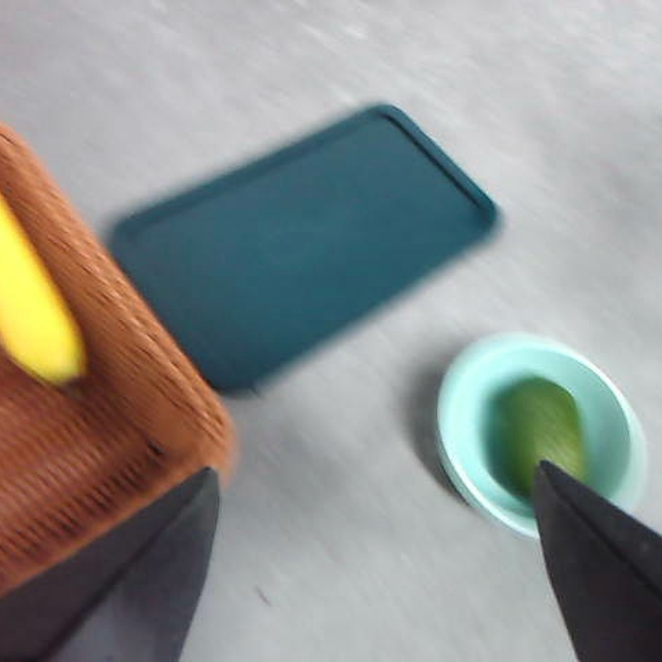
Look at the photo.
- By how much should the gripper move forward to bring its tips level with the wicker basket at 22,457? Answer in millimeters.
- Roughly 195 millimeters.
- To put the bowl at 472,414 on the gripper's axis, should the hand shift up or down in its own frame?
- Down.
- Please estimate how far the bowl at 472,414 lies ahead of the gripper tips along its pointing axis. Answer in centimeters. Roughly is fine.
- Roughly 26 centimeters.
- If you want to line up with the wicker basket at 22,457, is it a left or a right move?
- Left.
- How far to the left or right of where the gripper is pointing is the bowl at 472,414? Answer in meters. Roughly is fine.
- Right 0.06 meters.
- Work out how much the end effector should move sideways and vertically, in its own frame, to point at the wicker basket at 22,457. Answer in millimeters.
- Left 197 millimeters and down 115 millimeters.
